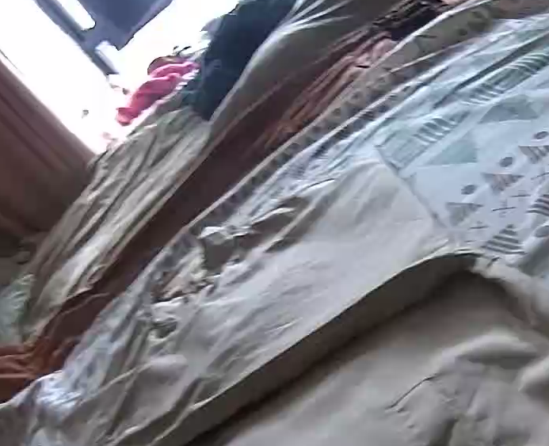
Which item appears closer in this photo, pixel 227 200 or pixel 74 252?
pixel 227 200

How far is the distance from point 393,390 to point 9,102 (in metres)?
1.732

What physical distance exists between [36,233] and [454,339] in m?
1.825

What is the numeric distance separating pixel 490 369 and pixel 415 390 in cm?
5.9

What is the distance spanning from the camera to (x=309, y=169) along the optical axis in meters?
0.848

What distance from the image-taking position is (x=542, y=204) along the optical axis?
394mm

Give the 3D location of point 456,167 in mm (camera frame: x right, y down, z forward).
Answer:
(199, -67, 544)

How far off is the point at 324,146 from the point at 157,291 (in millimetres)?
400

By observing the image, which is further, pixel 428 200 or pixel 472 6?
pixel 472 6

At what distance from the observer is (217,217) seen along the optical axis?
3.177ft

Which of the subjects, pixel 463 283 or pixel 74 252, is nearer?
pixel 463 283

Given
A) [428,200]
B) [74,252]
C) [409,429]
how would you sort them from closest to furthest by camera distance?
[409,429]
[428,200]
[74,252]

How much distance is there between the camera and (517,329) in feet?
1.019

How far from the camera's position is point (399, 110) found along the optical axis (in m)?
0.771

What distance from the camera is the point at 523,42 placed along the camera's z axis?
687 millimetres

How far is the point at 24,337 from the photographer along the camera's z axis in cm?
119.3

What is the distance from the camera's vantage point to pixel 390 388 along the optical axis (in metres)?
0.350

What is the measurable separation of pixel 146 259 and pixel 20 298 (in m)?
0.463

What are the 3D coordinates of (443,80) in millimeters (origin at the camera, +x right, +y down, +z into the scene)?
(250, -232, 748)

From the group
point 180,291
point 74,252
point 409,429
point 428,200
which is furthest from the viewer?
point 74,252

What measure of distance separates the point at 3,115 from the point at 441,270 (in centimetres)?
171.6

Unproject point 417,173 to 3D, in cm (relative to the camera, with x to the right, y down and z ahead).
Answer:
(16.8, -6.3, 59.3)

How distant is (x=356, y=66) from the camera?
103.4 cm
